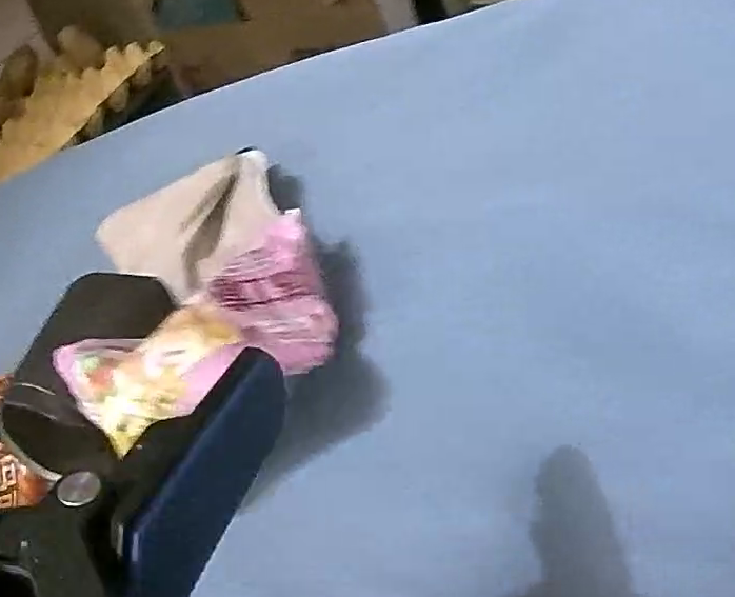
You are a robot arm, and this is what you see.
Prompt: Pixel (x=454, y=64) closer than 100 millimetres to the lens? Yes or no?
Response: No

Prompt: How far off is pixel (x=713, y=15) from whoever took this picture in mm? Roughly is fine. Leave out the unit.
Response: 275

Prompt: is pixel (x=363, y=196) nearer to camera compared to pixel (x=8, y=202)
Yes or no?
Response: Yes

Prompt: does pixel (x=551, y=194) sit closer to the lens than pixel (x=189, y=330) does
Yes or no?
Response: No

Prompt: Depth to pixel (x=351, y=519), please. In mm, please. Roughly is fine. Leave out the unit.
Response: 195

